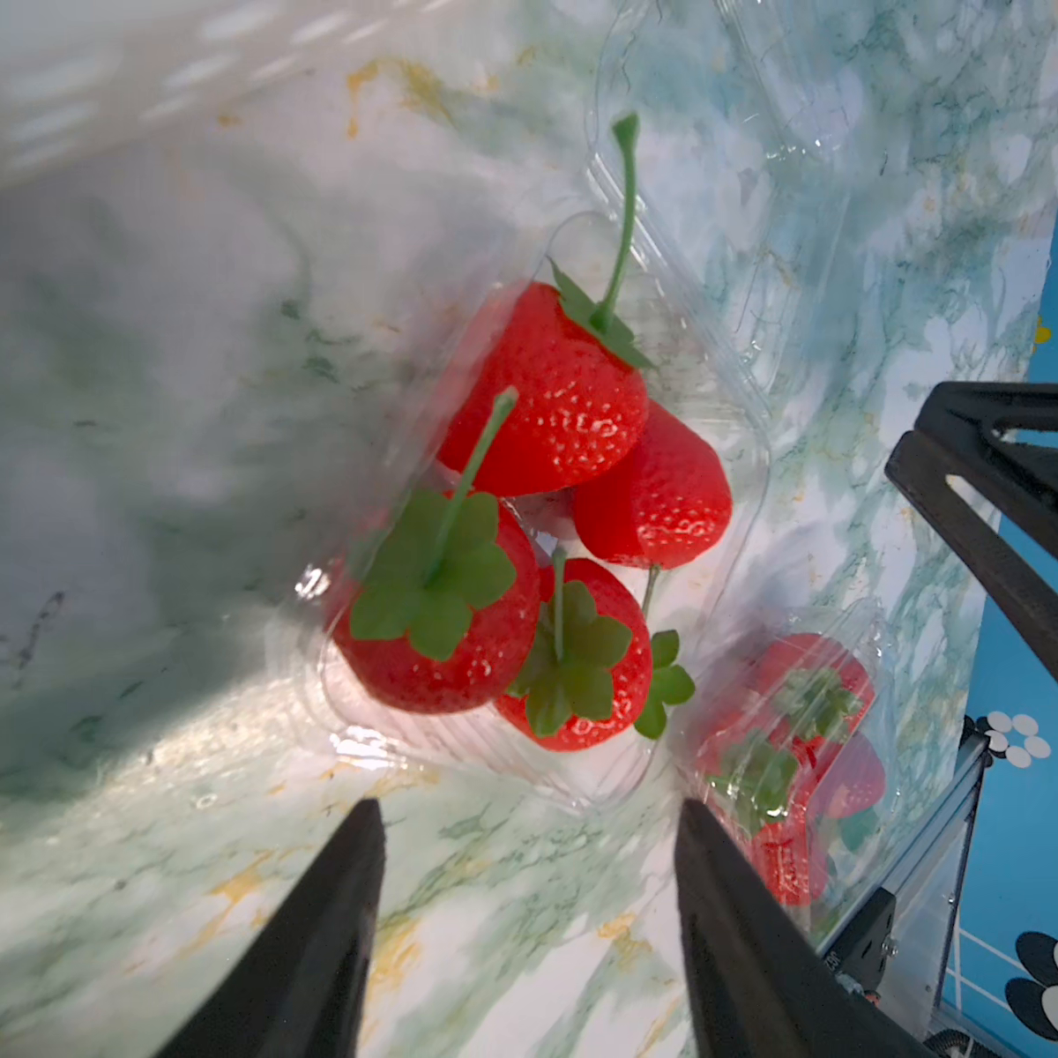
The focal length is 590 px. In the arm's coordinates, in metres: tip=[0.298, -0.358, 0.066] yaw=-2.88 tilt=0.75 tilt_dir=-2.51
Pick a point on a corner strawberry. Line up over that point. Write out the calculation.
Corner strawberry: pixel (434, 633)
Where the gripper would land: (368, 701)
Error right in the image: about -0.001 m
Error up in the image: about 0.026 m
Image right, in the arm's axes = (cos(yaw), sin(yaw)) = (cos(-2.88), sin(-2.88)) = (-0.966, -0.259)
Image up, in the arm's axes = (-sin(yaw), cos(yaw)) = (0.259, -0.966)
Move = error right * image right + error up * image up = -0.001 * (-0.966, -0.259) + 0.026 * (0.259, -0.966) = (0.008, -0.025) m
New position = tip + move = (0.298, -0.358) + (0.008, -0.025) = (0.306, -0.383) m
Distance to move = sqrt(0.008^2 + (-0.025)^2) = 0.026 m
Lined up before moving (within 0.02 m)? 0.026 >= 0.02, so no
